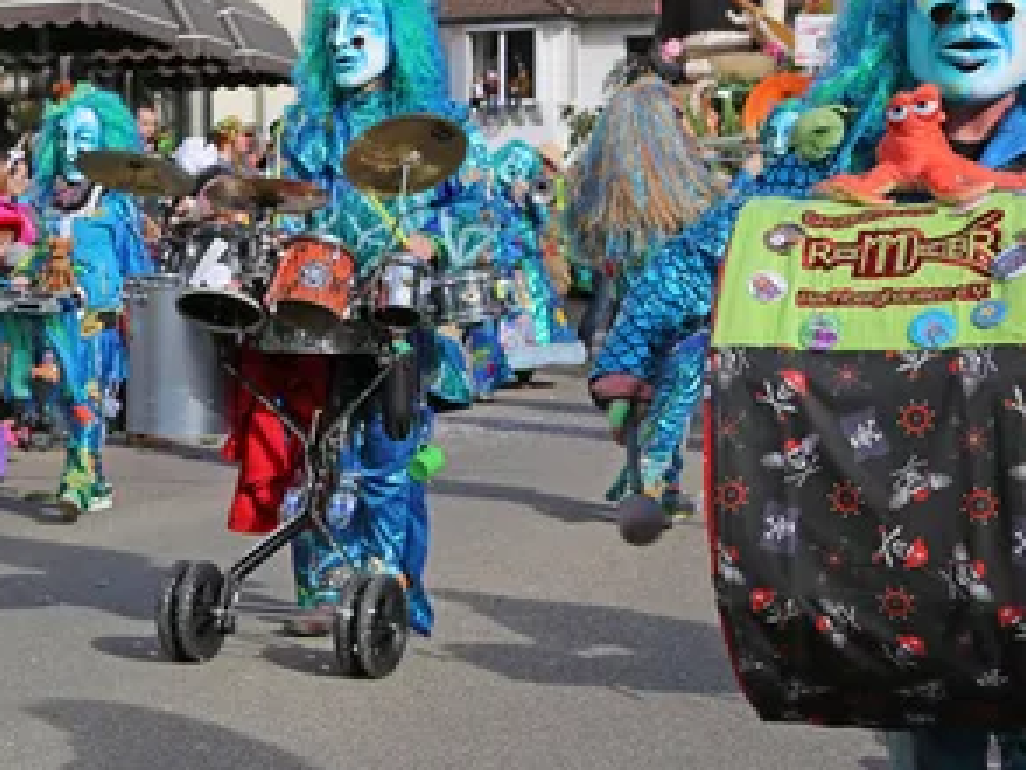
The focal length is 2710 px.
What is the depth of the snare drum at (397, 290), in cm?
794.5
